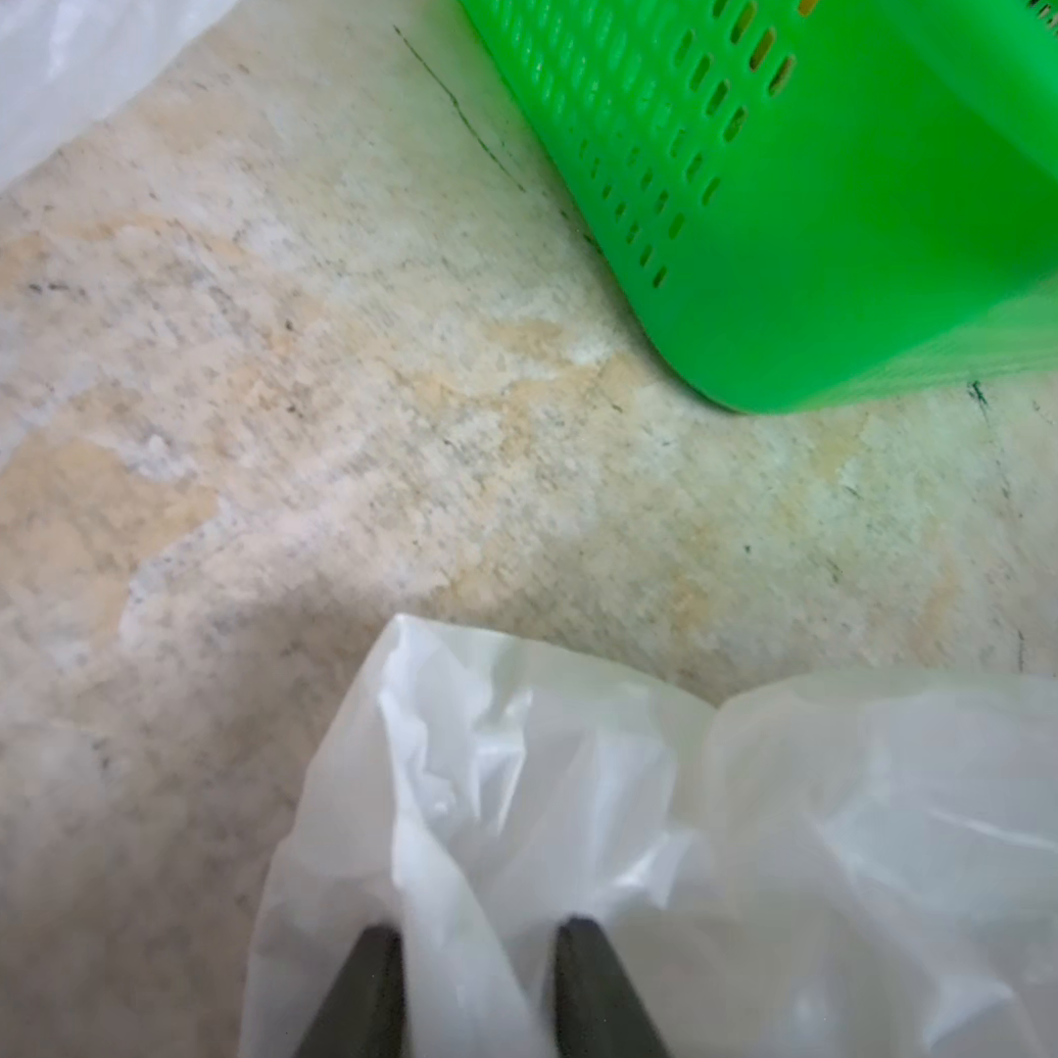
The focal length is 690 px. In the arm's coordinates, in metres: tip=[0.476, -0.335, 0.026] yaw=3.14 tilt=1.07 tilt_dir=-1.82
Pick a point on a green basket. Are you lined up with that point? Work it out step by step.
Green basket: pixel (904, 173)
Going straight down, the gripper lands at: (444, 962)
Gap right in the picture: about 0.057 m
Gap up in the picture: about 0.114 m
Picture right, in the arm's axes = (cos(yaw), sin(yaw)) = (cos(3.14), sin(3.14)) = (-1.000, 0.002)
Picture up, in the arm's axes = (-sin(yaw), cos(yaw)) = (-0.002, -1.000)
Move = gap right * picture right + gap up * picture up = 0.057 * (-1.000, 0.002) + 0.114 * (-0.002, -1.000) = (-0.057, -0.114) m
New position = tip + move = (0.476, -0.335) + (-0.057, -0.114) = (0.419, -0.449) m
Distance to move = sqrt((-0.057)^2 + (-0.114)^2) = 0.127 m
Lined up (within 0.02 m)? 0.127 >= 0.02, so no
